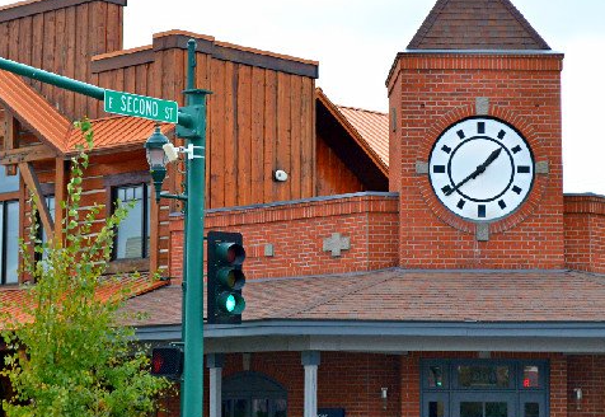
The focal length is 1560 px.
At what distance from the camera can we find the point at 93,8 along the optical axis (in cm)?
3146

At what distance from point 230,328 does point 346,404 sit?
2.82m

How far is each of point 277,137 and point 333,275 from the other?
6718 millimetres

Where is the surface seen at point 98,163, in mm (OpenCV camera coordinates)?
(-3959, -876, 30217)

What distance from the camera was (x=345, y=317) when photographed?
22.5 metres

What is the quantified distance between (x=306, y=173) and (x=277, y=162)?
0.92m

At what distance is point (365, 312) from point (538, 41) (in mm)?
6013

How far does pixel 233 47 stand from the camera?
103 ft

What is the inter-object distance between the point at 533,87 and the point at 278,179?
7.63 metres

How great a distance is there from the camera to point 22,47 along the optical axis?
32758 millimetres

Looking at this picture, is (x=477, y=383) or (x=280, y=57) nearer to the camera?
(x=477, y=383)

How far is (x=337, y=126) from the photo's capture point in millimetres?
34628

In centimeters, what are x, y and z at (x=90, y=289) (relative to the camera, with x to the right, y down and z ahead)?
(-322, 123, 2366)

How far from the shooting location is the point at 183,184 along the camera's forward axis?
18.8 m

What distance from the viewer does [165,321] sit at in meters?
24.6

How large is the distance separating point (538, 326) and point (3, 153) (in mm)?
12688

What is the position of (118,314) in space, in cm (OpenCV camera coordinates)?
(-302, 174, 2557)

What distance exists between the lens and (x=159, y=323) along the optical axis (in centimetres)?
2447

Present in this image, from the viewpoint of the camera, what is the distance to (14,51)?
108 ft

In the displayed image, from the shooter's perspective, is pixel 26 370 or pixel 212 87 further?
pixel 212 87
